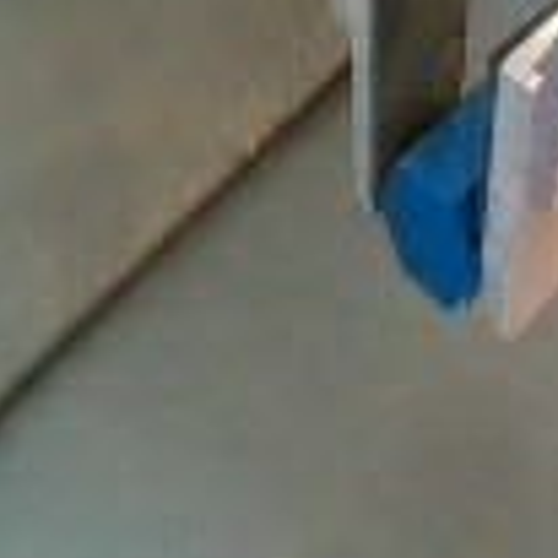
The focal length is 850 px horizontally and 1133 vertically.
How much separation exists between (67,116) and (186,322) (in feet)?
0.194

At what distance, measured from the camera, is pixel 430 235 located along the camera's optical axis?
0.151 m

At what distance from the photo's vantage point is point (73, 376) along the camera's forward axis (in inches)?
10.94

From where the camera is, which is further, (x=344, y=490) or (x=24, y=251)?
(x=24, y=251)

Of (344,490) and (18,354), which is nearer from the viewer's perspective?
(344,490)

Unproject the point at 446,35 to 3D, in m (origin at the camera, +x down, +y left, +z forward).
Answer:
(-0.032, -0.030, 0.150)

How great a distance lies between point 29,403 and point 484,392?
14.1 cm

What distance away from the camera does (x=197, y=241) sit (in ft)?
0.973

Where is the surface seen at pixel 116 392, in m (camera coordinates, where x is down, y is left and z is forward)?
(0.027, 0.049, 0.272)

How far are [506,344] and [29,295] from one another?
14.6 centimetres

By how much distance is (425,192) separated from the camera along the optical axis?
0.146 meters

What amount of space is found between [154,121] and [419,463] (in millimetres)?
121

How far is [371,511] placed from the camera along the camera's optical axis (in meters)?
0.237

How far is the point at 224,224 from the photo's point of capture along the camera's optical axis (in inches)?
11.75

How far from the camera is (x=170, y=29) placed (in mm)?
292

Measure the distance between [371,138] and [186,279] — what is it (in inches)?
5.90

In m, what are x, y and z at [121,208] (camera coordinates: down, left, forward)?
(-0.016, 0.049, 0.284)

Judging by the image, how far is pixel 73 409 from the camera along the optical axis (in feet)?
0.890

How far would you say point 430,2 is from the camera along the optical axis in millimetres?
145

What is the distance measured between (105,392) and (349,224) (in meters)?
0.089
